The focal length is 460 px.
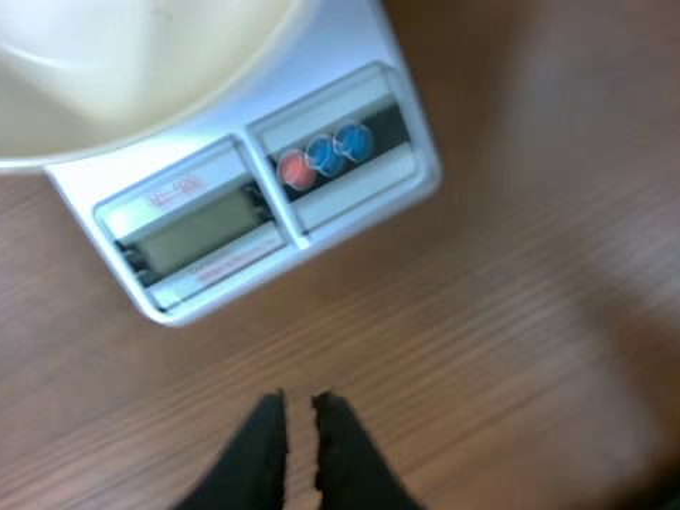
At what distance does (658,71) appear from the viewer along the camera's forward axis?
26.9 centimetres

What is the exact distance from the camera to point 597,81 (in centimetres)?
26.0

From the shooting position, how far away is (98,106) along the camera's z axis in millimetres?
156

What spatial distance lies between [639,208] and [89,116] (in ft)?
0.96

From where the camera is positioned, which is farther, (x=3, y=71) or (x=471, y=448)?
(x=471, y=448)

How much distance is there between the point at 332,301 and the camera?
0.791 feet

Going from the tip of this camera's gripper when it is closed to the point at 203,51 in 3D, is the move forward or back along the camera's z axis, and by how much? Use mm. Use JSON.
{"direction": "forward", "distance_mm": 62}

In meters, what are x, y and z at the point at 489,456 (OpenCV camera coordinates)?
(0.091, 0.123, 0.286)

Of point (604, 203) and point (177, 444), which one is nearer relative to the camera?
point (177, 444)

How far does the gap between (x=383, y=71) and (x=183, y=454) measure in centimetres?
21.4

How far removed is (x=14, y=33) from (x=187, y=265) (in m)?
0.11

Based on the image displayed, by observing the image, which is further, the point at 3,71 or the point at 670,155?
the point at 670,155

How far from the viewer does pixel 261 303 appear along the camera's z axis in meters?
0.23

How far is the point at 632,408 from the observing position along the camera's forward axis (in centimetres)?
30.9

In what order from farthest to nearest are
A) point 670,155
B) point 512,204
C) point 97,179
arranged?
point 670,155, point 512,204, point 97,179

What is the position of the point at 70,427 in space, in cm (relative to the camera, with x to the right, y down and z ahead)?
(-13.3, 8.5, 21.7)

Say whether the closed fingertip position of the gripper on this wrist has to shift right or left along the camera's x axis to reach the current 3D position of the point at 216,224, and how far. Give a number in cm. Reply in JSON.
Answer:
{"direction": "left", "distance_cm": 4.8}

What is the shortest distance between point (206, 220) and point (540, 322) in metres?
0.20

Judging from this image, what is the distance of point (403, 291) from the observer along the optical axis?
0.25 meters

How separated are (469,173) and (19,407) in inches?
10.02

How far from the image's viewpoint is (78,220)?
0.663ft

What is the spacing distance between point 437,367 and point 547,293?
78 millimetres

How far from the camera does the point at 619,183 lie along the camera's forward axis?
27.5 cm

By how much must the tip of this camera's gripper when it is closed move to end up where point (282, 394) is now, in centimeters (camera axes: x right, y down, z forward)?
(-2.3, 4.0, 14.8)

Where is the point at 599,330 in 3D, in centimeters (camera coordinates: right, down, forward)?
(15.8, 4.6, 29.0)

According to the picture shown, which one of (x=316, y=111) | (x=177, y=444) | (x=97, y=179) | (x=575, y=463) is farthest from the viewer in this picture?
(x=575, y=463)

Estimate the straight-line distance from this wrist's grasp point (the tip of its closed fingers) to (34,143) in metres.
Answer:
0.11
